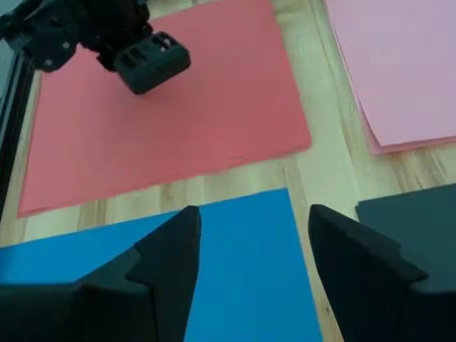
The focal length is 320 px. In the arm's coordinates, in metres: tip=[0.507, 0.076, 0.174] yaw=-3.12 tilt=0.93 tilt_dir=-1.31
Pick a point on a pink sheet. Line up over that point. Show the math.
Pink sheet: at (446, 54)
Going straight down, the gripper lands at: (308, 296)
Offset right in the image ≈ 0.151 m
Offset up in the image ≈ 0.199 m
Image right, in the arm's axes = (cos(yaw), sin(yaw)) = (cos(-3.12), sin(-3.12)) = (-1.000, -0.022)
Image up, in the arm's axes = (-sin(yaw), cos(yaw)) = (0.022, -1.000)
Move = offset right * image right + offset up * image up = 0.151 * (-1.000, -0.022) + 0.199 * (0.022, -1.000) = (-0.147, -0.202) m
Goal = tip + move = (0.507, 0.076) + (-0.147, -0.202) = (0.360, -0.126) m
Length of the move = sqrt((-0.147)^2 + (-0.202)^2) = 0.250 m
Lined up before moving (within 0.02 m)? 0.250 >= 0.02, so no
